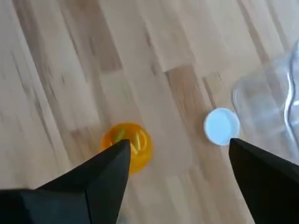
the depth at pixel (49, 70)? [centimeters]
Pixel (49, 70) sits about 21.9 centimeters away.
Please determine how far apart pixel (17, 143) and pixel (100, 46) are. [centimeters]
13.0 centimeters
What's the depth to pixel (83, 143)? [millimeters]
About 216 millimeters.
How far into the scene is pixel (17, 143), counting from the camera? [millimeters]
Approximately 208 millimeters.
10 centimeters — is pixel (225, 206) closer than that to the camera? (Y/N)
N
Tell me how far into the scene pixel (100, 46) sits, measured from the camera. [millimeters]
I'd estimate 228 millimeters.
